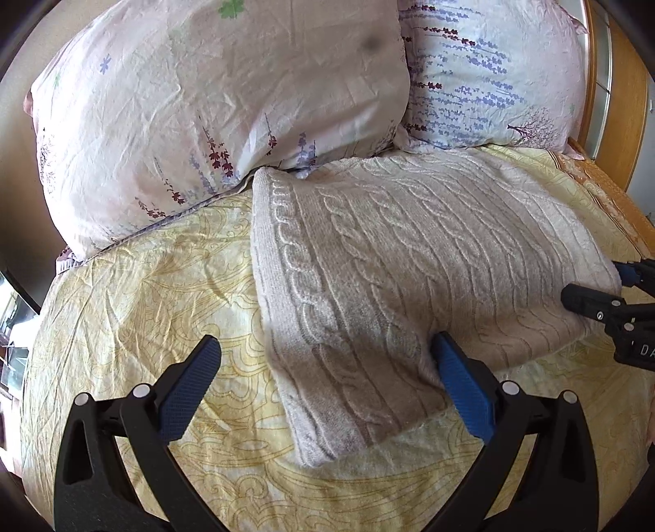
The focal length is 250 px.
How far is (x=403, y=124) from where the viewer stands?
1.035ft

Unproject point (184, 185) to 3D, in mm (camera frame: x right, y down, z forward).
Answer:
(-150, -87, 226)

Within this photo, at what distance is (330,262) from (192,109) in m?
0.19

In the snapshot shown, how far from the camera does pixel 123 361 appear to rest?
145mm

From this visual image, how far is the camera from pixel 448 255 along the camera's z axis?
0.12 meters

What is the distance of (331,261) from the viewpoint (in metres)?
0.12

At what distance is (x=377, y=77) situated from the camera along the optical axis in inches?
8.38

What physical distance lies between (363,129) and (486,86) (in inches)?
7.95

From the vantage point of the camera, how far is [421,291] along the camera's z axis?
101mm

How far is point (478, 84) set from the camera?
22.2cm

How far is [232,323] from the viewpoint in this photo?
6.49 inches

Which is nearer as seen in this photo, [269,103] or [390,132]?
[269,103]

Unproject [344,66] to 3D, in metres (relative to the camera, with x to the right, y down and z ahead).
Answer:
(0.018, -0.201, 0.191)

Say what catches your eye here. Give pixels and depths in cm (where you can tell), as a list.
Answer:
- folded beige cable-knit sweater (393, 270)
- yellow patterned bedspread (155, 287): 19.6 cm

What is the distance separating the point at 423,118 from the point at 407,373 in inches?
12.97

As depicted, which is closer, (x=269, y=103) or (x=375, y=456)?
(x=375, y=456)

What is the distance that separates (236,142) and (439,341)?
236mm

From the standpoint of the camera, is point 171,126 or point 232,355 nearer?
point 232,355
